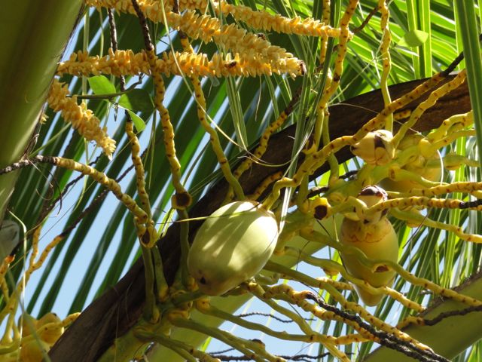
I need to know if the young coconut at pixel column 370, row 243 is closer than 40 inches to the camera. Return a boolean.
False
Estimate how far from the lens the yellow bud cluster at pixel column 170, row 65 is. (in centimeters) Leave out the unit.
119.5
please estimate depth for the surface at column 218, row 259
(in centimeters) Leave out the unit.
127.0
